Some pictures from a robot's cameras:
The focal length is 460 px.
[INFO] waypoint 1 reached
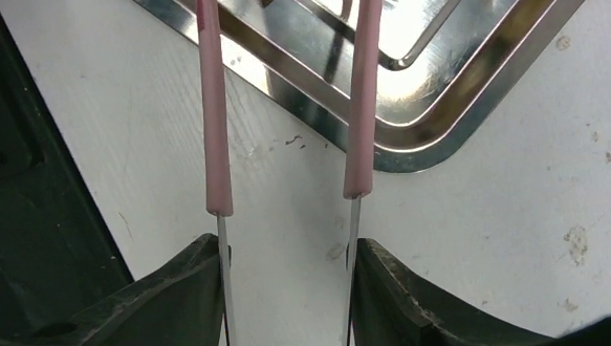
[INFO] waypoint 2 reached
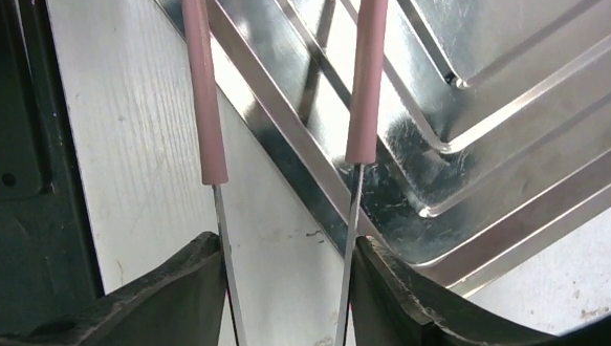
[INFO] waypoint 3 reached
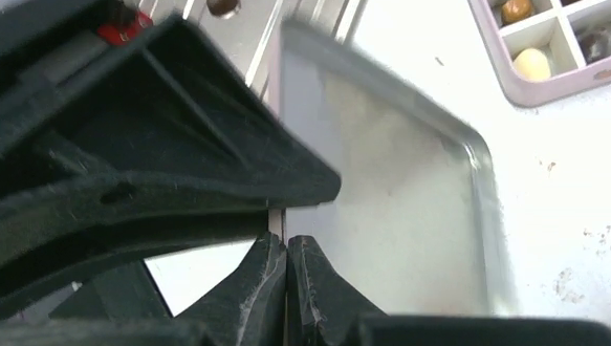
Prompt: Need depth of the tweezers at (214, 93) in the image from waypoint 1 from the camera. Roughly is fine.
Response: 13 cm.

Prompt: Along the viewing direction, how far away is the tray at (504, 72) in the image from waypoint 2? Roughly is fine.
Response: 21 cm.

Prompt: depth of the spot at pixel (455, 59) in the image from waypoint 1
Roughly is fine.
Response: 21 cm.

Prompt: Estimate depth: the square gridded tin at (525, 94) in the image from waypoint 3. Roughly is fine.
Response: 35 cm.

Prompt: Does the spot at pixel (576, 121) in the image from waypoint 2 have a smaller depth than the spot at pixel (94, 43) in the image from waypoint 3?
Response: No.

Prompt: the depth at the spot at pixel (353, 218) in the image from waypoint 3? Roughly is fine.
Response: 18 cm.

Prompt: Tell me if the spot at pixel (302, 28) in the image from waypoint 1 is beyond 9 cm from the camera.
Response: Yes.

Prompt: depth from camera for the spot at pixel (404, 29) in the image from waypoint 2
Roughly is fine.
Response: 21 cm.

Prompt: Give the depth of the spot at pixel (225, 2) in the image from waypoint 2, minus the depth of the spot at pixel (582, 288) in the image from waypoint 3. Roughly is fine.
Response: -14 cm.

